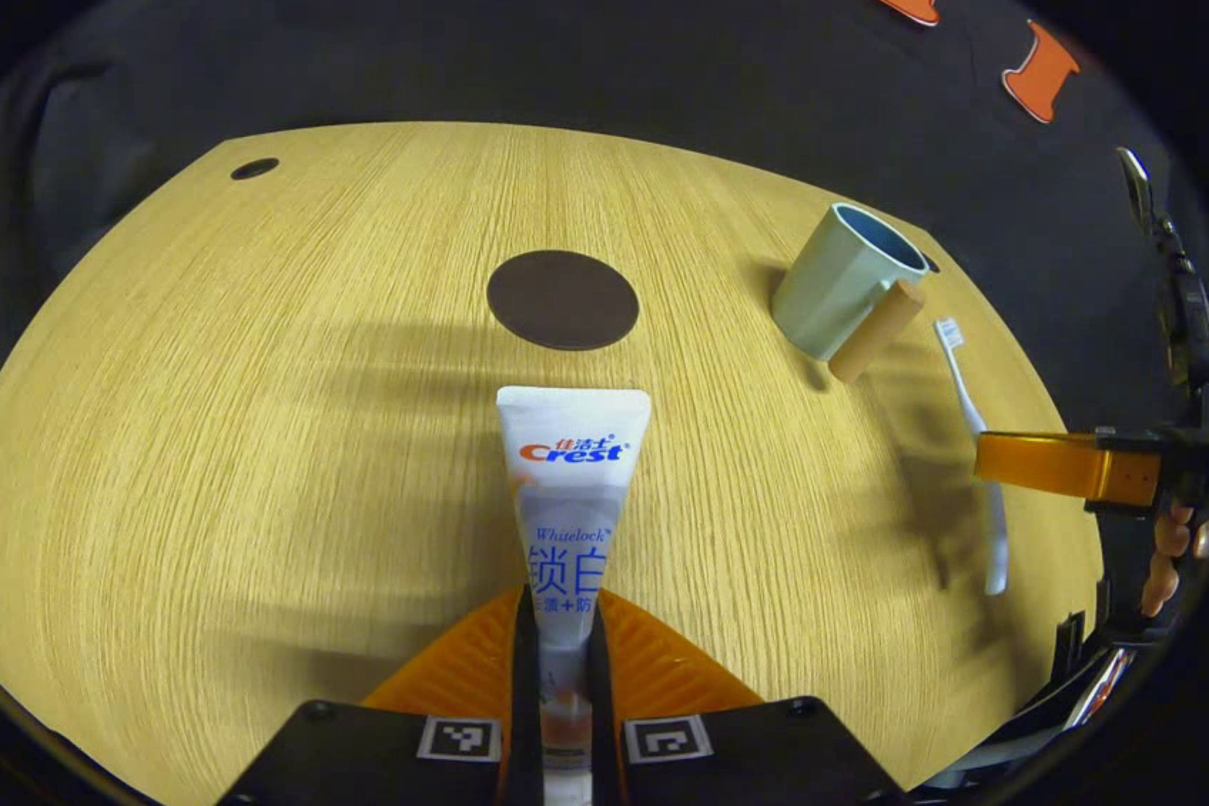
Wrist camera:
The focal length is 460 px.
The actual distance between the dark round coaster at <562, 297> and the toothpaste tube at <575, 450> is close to 18.0 cm.
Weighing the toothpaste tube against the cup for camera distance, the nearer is the toothpaste tube.
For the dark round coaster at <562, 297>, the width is 9.9 cm.
